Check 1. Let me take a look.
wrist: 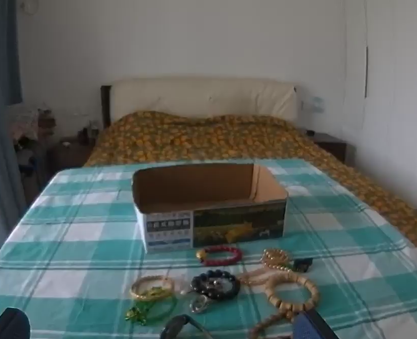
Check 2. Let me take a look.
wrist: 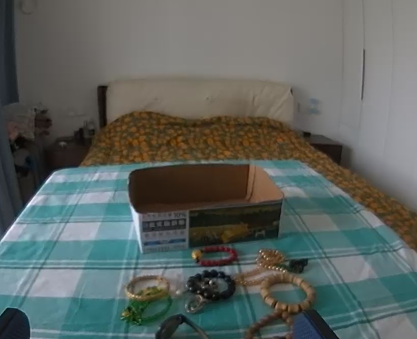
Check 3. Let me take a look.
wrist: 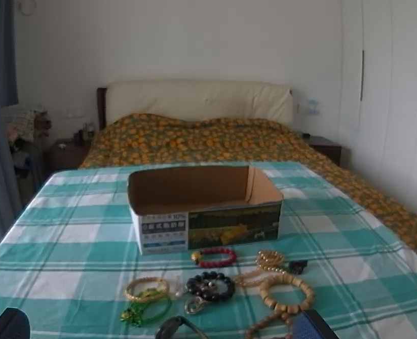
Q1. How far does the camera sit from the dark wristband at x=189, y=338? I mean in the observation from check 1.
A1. 0.36 m

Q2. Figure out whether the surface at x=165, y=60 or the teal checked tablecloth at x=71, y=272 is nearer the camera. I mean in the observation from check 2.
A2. the teal checked tablecloth at x=71, y=272

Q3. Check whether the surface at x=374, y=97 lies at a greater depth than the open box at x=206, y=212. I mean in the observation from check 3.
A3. yes

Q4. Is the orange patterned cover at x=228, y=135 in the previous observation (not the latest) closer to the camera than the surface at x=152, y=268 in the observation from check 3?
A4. no

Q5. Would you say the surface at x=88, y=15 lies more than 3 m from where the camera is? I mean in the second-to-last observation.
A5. no

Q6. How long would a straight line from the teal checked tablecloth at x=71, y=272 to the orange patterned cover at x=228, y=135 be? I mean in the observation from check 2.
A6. 2.13 m

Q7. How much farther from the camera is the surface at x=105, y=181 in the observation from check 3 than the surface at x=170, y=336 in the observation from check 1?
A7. 0.57 m

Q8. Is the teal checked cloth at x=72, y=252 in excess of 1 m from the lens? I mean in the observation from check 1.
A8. no

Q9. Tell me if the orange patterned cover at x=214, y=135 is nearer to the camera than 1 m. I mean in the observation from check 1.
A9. no

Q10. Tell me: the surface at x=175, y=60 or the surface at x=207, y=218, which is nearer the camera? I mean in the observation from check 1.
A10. the surface at x=207, y=218

